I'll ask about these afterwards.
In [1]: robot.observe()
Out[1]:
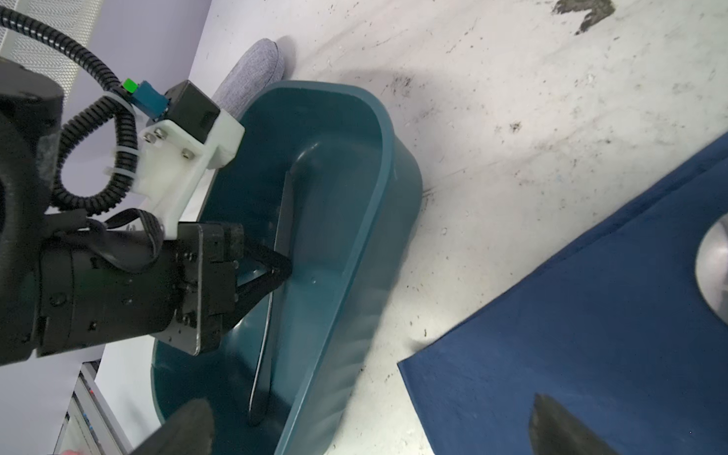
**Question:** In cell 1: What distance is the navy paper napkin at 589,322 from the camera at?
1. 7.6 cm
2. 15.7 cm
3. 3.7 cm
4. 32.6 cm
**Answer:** 2. 15.7 cm

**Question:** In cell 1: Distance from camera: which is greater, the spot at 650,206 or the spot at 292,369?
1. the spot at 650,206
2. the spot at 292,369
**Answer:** 2. the spot at 292,369

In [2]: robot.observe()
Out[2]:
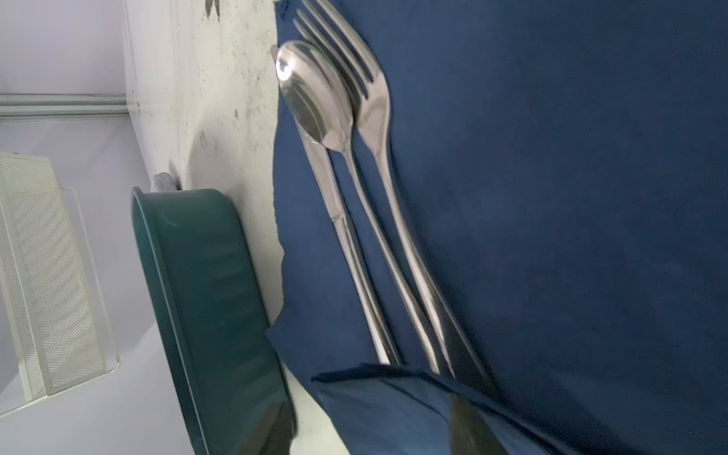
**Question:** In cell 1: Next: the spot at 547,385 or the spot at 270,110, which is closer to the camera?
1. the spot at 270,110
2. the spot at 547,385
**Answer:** 2. the spot at 547,385

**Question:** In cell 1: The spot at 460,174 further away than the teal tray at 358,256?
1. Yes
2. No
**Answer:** 1. Yes

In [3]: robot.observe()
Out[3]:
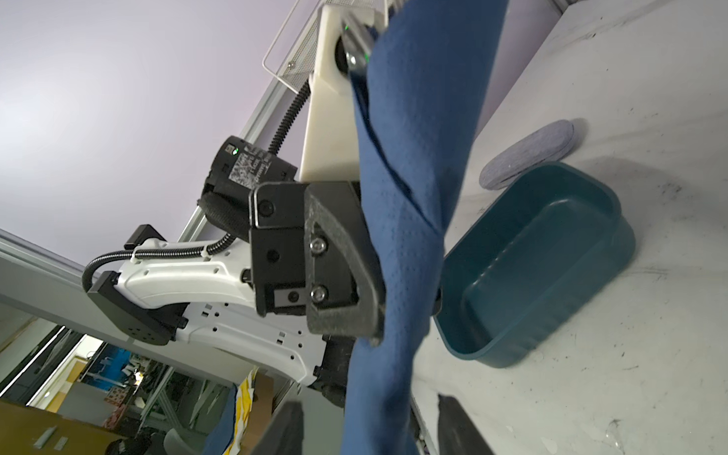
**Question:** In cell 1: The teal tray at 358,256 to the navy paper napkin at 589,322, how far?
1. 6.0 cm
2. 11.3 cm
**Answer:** 2. 11.3 cm

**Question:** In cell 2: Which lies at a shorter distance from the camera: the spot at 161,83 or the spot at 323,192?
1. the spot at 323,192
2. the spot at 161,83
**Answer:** 1. the spot at 323,192

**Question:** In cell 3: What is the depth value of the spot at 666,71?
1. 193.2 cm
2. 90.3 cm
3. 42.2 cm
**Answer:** 3. 42.2 cm

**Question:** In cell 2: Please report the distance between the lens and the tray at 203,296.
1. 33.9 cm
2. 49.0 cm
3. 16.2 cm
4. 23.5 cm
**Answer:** 4. 23.5 cm

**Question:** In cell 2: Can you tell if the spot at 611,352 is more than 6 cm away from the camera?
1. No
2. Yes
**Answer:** 2. Yes

